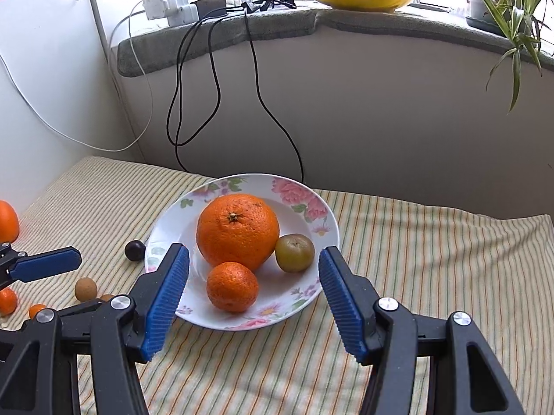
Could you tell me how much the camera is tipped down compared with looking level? 45°
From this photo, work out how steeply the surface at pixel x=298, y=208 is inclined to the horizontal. 32°
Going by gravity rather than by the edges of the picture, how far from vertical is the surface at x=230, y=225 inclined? 71°
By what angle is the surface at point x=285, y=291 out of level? 27°
